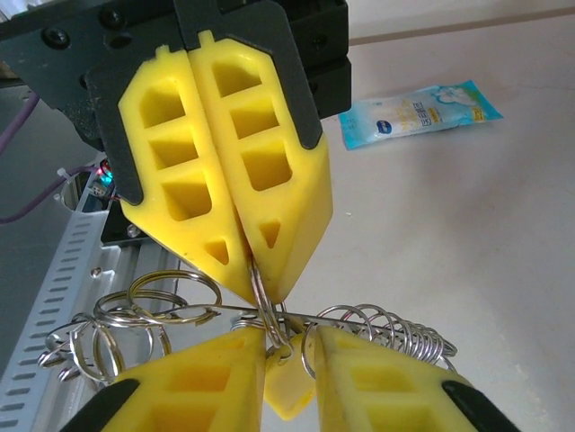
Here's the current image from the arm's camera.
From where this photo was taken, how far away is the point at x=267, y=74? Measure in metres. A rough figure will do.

0.08

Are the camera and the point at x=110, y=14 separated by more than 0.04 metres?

yes

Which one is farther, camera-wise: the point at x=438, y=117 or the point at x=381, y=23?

point at x=381, y=23

